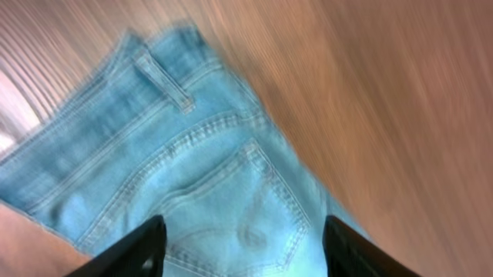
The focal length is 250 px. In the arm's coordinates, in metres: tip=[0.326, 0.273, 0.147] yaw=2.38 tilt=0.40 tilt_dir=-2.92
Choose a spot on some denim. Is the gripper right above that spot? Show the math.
Denim: at (162, 143)
Where the gripper would land: (210, 152)
Error right in the image ≈ -0.046 m
Error up in the image ≈ 0.010 m
Image right, in the arm's axes = (cos(yaw), sin(yaw)) = (cos(2.38), sin(2.38)) = (-0.724, 0.690)
Image up, in the arm's axes = (-sin(yaw), cos(yaw)) = (-0.690, -0.724)
Move = error right · image right + error up · image up = -0.046 · (-0.724, 0.690) + 0.010 · (-0.690, -0.724) = (0.026, -0.039) m
New position = tip + move = (0.326, 0.273) + (0.026, -0.039) = (0.352, 0.234) m
Distance to move = √(0.026² + (-0.039)²) = 0.047 m
Lined up (within 0.02 m)? 0.047 ≥ 0.02, so no
